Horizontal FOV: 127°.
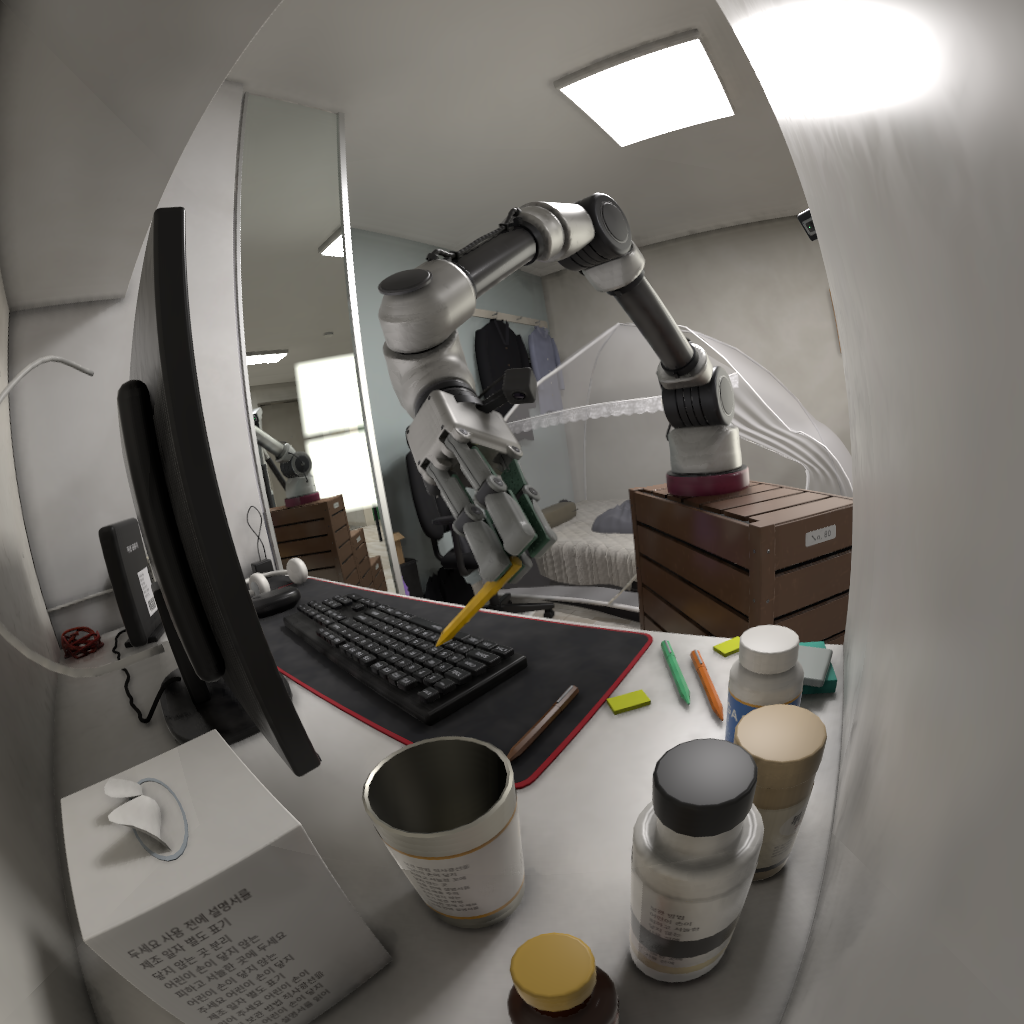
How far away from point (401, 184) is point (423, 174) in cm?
12.9

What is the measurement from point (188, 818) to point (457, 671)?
325 mm

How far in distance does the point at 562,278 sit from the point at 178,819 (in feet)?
13.294

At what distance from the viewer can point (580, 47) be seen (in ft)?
3.221

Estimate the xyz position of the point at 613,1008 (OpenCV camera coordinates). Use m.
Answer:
(0.035, 0.171, 0.090)

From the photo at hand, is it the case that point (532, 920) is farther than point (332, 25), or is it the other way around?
point (332, 25)

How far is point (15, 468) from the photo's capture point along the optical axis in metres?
0.562

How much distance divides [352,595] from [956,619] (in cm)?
77.6

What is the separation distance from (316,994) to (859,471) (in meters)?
0.493

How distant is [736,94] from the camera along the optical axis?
3.854ft

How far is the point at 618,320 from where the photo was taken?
336.8 centimetres

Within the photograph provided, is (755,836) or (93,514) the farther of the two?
(93,514)

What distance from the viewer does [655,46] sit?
3.044 ft

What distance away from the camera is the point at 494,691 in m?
0.447

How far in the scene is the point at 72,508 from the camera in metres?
0.682

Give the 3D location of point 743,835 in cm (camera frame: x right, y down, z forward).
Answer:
(8.2, 11.4, 12.1)

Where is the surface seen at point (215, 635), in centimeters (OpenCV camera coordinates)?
(-23.4, 9.7, 30.4)

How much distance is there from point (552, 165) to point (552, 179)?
0.150m

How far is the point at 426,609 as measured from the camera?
71.1 centimetres

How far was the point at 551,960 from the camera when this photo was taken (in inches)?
3.63

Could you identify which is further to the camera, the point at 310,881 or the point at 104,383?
the point at 104,383

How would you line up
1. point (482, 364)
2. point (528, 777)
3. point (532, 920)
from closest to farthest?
point (532, 920) → point (528, 777) → point (482, 364)

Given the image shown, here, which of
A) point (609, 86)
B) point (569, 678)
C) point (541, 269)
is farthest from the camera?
point (541, 269)
